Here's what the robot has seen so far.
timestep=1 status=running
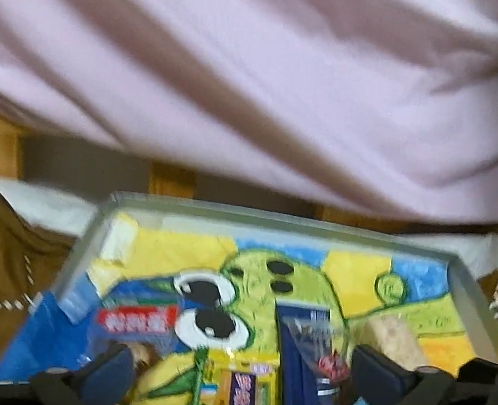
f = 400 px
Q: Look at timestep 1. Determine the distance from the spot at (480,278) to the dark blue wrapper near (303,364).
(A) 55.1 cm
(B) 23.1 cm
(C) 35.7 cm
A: (B) 23.1 cm
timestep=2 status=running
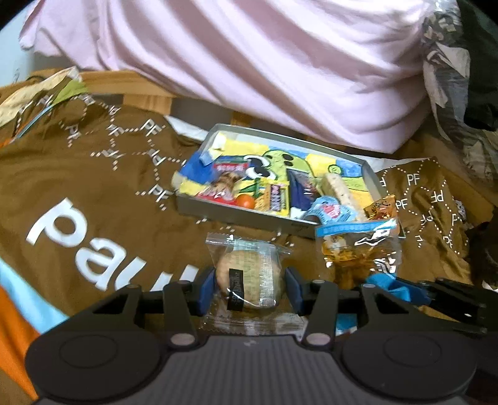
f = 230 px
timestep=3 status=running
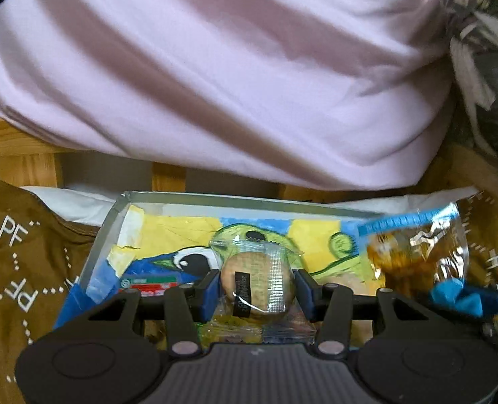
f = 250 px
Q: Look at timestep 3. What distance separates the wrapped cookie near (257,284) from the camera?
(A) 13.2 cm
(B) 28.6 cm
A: (A) 13.2 cm
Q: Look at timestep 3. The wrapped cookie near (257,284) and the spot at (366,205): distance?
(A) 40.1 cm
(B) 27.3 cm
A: (B) 27.3 cm
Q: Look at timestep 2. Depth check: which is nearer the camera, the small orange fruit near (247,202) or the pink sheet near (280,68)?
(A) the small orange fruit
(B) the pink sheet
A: (A) the small orange fruit
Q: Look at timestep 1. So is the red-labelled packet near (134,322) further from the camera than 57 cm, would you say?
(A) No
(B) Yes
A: (A) No
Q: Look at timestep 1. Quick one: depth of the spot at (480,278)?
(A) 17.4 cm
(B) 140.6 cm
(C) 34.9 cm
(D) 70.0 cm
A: (C) 34.9 cm
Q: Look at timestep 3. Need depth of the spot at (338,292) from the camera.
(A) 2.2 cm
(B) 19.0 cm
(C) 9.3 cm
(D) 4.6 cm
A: (C) 9.3 cm
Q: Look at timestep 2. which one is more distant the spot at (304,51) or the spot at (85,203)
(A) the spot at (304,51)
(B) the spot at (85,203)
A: (A) the spot at (304,51)
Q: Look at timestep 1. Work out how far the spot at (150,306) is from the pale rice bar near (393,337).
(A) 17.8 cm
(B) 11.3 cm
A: (A) 17.8 cm
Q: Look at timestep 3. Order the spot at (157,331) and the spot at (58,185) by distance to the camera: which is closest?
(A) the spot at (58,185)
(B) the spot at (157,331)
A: (B) the spot at (157,331)
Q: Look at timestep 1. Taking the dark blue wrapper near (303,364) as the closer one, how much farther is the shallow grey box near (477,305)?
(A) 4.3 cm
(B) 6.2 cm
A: (B) 6.2 cm
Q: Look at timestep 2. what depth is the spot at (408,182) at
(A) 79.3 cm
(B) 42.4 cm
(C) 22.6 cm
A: (B) 42.4 cm
